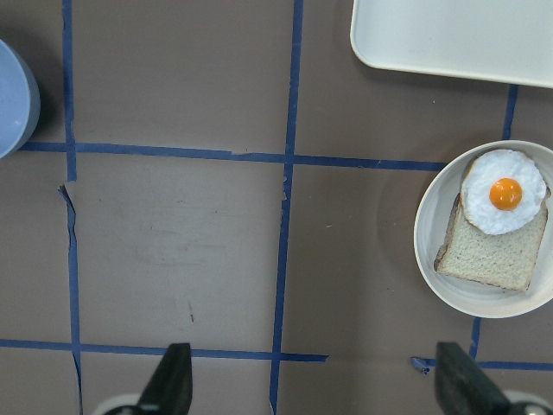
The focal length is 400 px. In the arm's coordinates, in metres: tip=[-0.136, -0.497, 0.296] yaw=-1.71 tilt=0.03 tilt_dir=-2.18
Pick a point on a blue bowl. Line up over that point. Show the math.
Blue bowl: at (13, 96)
Where the gripper would land: (285, 226)
Error right in the picture: about -0.284 m
Error up in the picture: about 0.148 m
Picture right, in the arm's axes = (cos(yaw), sin(yaw)) = (cos(-1.71), sin(-1.71)) = (-0.139, -0.990)
Picture up, in the arm's axes = (-sin(yaw), cos(yaw)) = (0.990, -0.139)
Move = error right * picture right + error up * picture up = -0.284 * (-0.139, -0.990) + 0.148 * (0.990, -0.139) = (0.186, 0.261) m
New position = tip + move = (-0.136, -0.497) + (0.186, 0.261) = (0.050, -0.236) m
Distance to move = sqrt(0.186^2 + 0.261^2) = 0.320 m
Lined up to begin with (within 0.02 m)? 0.320 >= 0.02, so no
